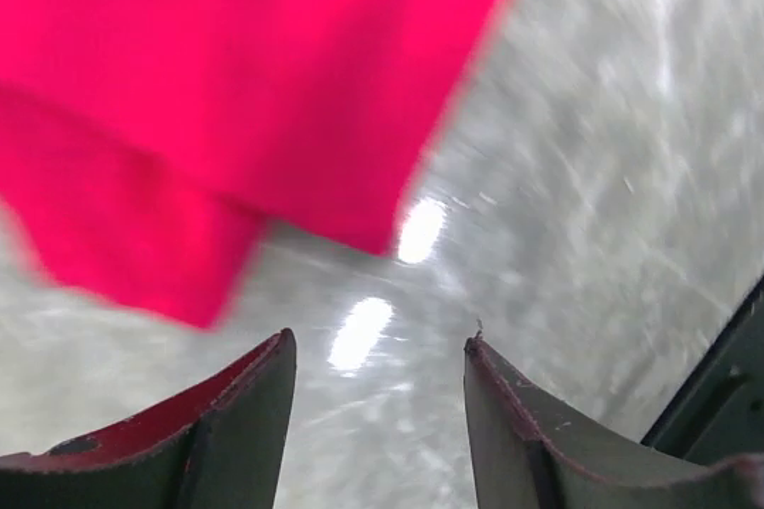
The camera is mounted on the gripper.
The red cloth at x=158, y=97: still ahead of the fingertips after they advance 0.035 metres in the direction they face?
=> Yes.
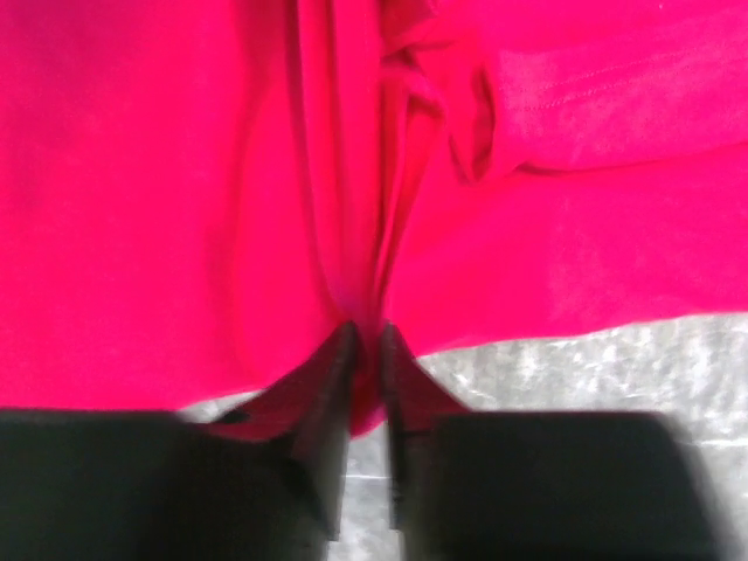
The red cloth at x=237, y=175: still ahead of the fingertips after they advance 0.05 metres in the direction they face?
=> Yes.
